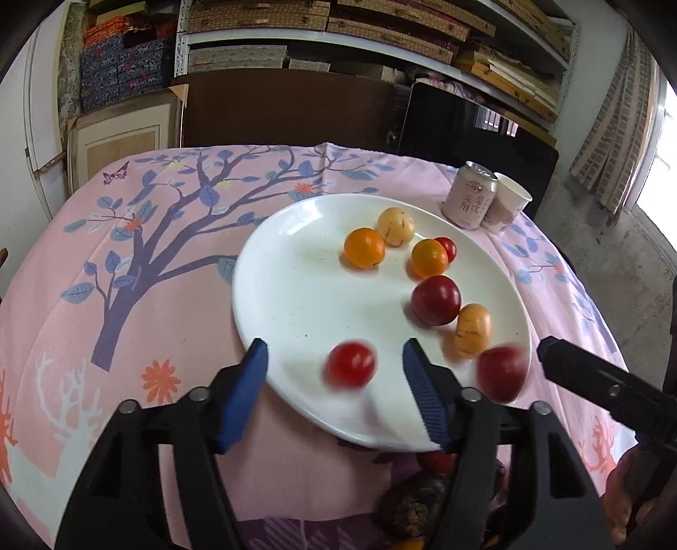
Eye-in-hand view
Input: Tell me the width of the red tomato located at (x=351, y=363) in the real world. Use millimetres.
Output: Approximately 30 millimetres.
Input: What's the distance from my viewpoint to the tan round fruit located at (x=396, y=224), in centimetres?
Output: Approximately 25.5 centimetres.
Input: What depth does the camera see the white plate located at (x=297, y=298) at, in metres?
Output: Approximately 0.203 metres.
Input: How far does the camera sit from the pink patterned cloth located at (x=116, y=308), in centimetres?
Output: Approximately 16.5 centimetres.
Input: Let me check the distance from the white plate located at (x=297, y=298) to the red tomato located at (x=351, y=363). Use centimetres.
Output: Approximately 7.8 centimetres.
